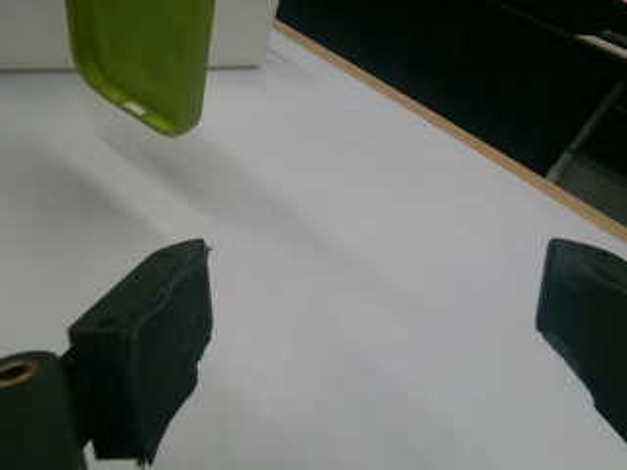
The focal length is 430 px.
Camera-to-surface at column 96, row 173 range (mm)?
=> around 253 mm
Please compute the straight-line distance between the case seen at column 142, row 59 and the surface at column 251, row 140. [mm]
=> around 132 mm
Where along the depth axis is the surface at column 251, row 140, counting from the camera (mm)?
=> around 332 mm
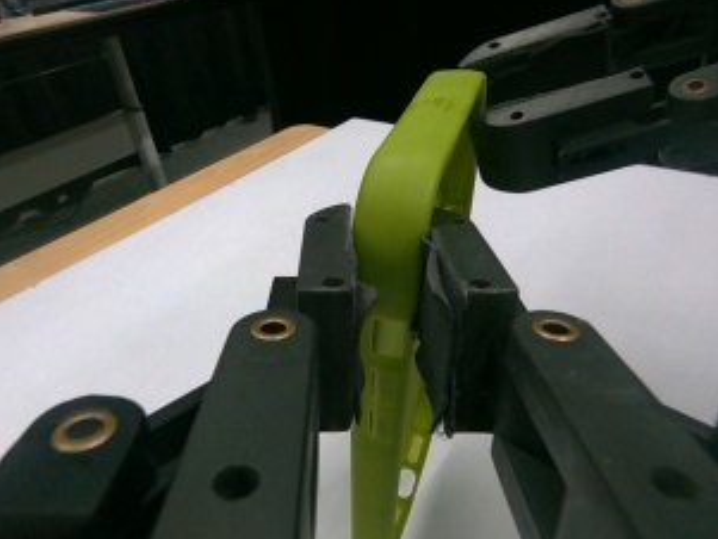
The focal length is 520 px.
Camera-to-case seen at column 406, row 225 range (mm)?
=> around 100 mm
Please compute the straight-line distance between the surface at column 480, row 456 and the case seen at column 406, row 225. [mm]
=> around 180 mm
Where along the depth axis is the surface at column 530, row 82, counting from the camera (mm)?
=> around 157 mm
